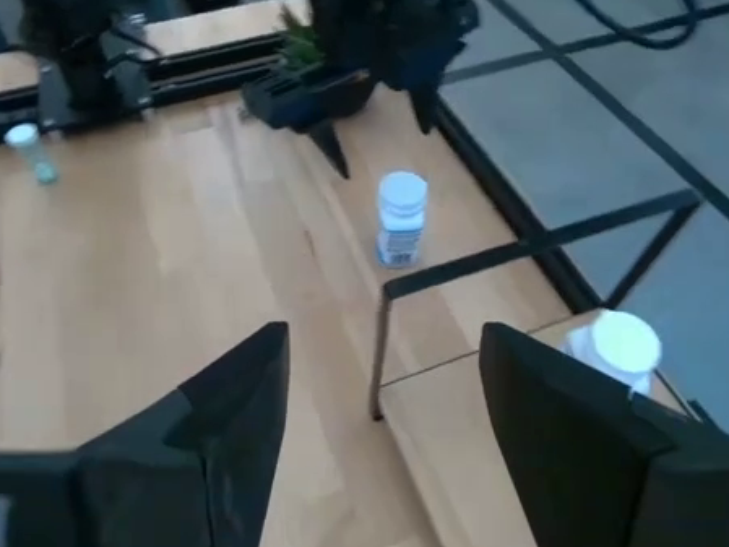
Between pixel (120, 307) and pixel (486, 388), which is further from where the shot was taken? pixel (120, 307)
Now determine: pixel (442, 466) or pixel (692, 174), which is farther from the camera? pixel (692, 174)
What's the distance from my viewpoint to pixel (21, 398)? 41.1 cm
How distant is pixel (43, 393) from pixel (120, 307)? 9.4 cm
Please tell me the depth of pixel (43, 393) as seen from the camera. 41.4 cm
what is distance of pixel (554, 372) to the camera 8.4 cm
